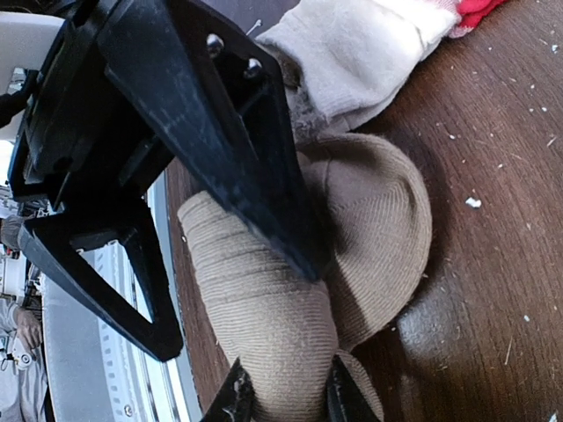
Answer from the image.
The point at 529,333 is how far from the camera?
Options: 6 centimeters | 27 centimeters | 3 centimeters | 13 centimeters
6 centimeters
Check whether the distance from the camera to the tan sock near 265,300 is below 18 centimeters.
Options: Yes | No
Yes
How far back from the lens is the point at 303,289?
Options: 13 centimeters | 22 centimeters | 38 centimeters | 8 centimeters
8 centimeters
